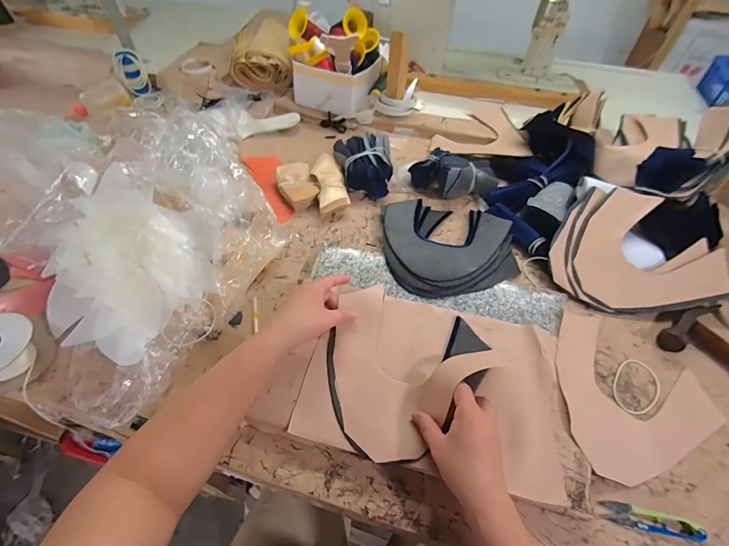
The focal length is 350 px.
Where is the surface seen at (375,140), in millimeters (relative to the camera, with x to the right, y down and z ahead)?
(22, -260, 691)

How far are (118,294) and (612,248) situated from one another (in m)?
0.750

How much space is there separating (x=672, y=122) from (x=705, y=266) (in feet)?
1.104

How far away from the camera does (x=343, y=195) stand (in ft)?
2.146

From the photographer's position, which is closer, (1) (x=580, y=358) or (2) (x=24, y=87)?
(1) (x=580, y=358)

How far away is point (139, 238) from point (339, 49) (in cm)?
56.4

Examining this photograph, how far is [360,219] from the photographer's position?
0.664 m

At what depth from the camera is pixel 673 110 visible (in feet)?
2.775

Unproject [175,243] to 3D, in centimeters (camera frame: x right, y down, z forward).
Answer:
(-28.0, -4.4, 52.4)

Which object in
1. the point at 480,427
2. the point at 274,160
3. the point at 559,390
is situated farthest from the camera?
the point at 274,160

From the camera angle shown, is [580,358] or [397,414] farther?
[580,358]

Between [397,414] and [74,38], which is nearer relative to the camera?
[397,414]

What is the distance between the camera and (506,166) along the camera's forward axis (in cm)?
72.6

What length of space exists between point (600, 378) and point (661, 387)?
0.080m

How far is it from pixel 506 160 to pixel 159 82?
87.8 centimetres

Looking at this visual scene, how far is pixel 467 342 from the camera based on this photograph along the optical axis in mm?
488

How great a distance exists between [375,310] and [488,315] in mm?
168

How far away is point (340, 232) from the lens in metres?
0.642

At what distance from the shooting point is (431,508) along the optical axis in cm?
38.8

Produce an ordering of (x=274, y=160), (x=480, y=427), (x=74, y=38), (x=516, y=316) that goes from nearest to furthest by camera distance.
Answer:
(x=480, y=427), (x=516, y=316), (x=274, y=160), (x=74, y=38)

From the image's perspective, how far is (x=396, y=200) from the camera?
69.6 cm

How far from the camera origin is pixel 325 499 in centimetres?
39.1

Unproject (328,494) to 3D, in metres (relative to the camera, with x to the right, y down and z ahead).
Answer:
(-0.041, 0.247, 0.393)
